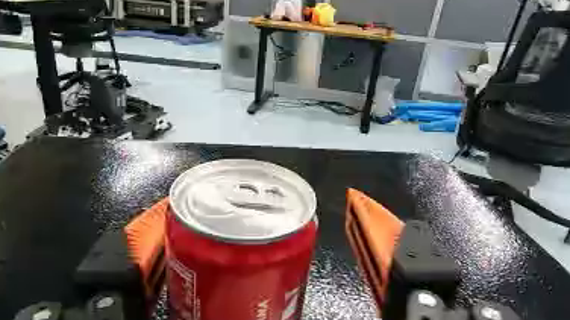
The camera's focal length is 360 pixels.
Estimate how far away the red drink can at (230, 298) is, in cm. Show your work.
Actual size ~ 5.4 cm
Edge pixels: (169, 298), (303, 298)
Size in the image = 303 - 169 = 134 px
Distance from the camera = focal length * actual size / size in the image = 360 * 5.4 / 134 = 14.5 cm
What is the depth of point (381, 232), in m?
0.15
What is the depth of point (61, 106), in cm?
220.2
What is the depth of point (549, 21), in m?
1.30
